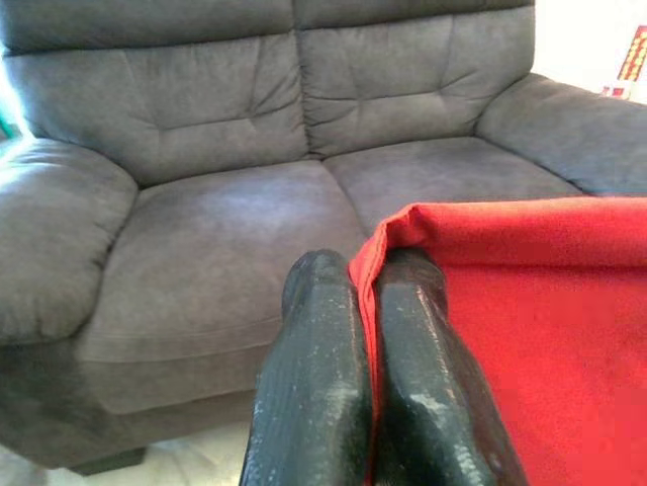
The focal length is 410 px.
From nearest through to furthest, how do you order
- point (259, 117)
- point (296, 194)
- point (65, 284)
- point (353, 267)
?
point (353, 267) → point (65, 284) → point (296, 194) → point (259, 117)

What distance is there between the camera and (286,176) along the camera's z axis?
0.951m

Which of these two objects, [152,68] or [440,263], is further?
[152,68]

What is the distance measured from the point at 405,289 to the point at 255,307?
0.635 m

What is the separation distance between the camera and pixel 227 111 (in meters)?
1.001

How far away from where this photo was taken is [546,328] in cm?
10.4

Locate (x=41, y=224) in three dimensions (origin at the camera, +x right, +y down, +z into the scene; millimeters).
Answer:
(-462, -26, 666)

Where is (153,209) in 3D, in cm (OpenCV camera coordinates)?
(-36.6, -6.7, 87.3)

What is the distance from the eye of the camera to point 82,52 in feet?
3.034

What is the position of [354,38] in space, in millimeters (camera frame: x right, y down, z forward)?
(73, -507, 1032)

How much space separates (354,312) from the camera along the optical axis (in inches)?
2.51

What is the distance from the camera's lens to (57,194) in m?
0.751

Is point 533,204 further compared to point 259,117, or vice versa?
point 259,117

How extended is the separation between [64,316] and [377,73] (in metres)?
0.876

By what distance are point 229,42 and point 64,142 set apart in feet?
1.491

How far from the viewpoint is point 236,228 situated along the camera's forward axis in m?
0.775

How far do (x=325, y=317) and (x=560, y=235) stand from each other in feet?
0.197

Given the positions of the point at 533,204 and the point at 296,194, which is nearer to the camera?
the point at 533,204

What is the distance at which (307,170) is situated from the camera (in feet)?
3.250

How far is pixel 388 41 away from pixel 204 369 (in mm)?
885

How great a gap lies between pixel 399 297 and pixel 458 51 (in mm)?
1188

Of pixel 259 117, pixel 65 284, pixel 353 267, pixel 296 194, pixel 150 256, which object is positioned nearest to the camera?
pixel 353 267

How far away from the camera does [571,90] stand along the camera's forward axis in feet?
3.389
